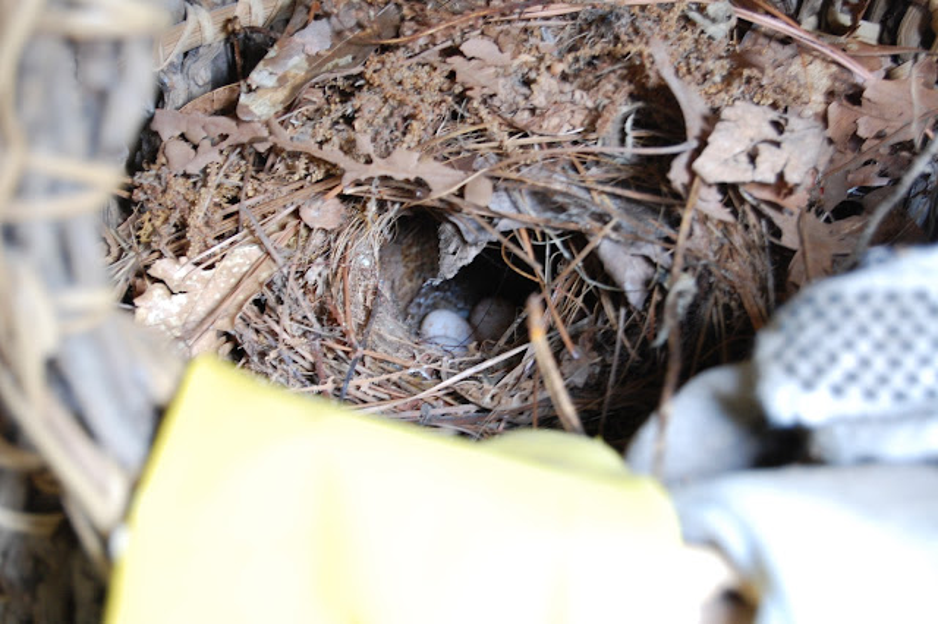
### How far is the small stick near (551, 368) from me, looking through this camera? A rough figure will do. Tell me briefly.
Roughly 11 in from the viewpoint.

